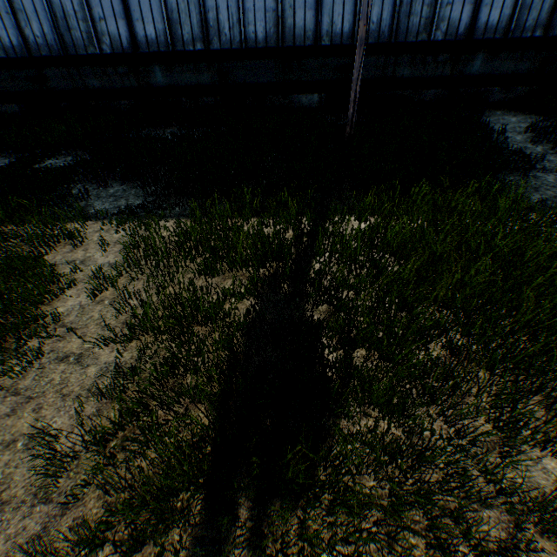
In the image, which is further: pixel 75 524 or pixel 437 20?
pixel 437 20

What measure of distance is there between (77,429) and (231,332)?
1948 mm

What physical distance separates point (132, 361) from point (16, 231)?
163 inches

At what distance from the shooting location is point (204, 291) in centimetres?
418

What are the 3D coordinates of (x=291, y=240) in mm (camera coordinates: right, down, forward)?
(250, -701, 5156)

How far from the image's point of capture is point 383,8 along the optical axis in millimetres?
10328

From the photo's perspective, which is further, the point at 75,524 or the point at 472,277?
the point at 472,277

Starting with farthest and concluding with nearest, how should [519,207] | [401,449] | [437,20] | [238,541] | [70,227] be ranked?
[437,20] > [70,227] > [519,207] > [401,449] > [238,541]

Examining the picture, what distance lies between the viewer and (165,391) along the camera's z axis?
3045 mm

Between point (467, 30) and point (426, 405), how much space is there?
14362 mm

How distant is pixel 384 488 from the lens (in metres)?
2.58

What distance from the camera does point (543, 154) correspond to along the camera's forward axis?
805 centimetres

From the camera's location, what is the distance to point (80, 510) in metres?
2.54

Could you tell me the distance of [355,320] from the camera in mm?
3711

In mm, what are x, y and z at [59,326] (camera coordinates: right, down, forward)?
(-3199, 706, 4070)

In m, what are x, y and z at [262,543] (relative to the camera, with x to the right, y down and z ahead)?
(-0.14, 2.23, 2.34)

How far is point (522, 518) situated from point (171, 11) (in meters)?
15.8

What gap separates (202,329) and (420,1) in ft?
46.1

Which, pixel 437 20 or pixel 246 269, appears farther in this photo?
pixel 437 20

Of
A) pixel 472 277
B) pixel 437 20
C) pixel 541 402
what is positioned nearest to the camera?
pixel 541 402

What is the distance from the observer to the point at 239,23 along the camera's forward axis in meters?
10.6

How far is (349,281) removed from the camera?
13.8 ft

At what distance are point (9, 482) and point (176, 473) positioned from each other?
5.83ft
